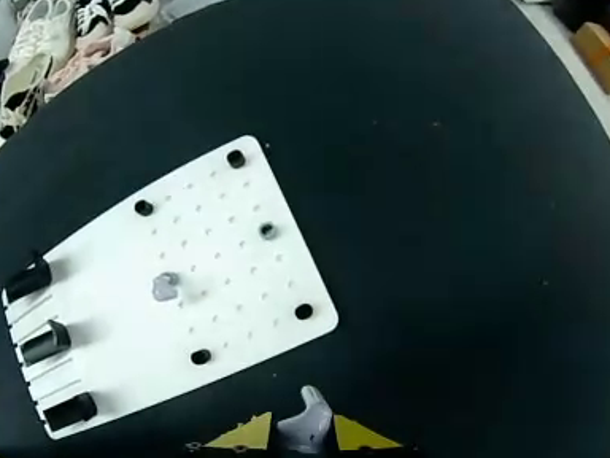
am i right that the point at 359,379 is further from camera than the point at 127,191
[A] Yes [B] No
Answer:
B
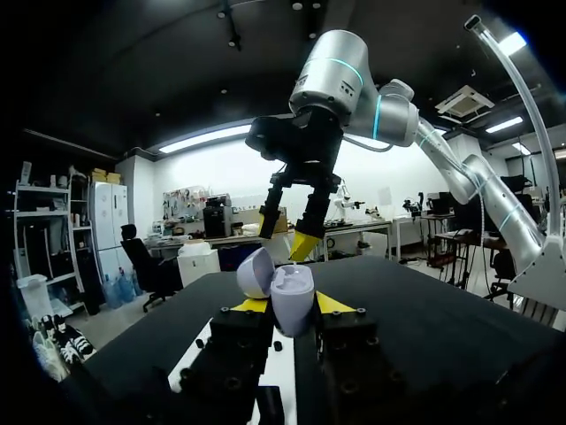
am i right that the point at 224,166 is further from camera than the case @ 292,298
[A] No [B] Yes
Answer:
B
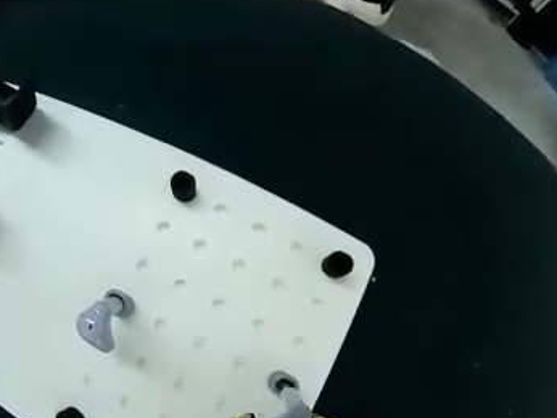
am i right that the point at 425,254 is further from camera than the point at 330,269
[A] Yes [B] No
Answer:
A
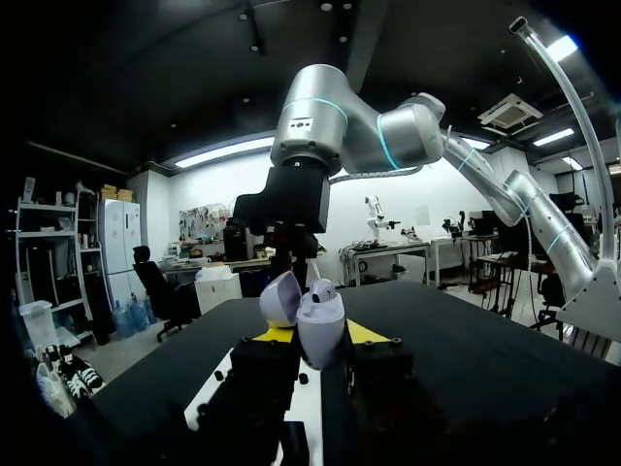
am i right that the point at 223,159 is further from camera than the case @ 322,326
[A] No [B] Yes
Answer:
B
